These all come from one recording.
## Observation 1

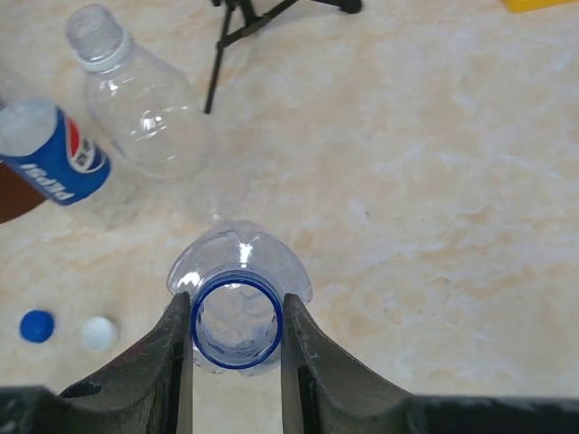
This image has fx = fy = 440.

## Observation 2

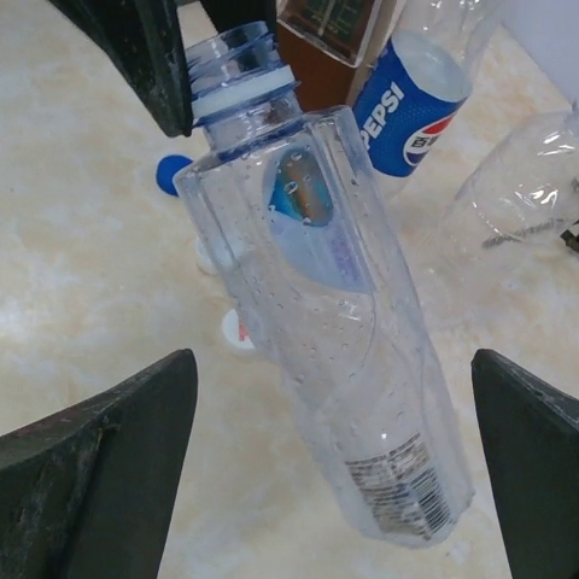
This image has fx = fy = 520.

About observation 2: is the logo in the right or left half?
Right
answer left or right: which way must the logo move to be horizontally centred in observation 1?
Right
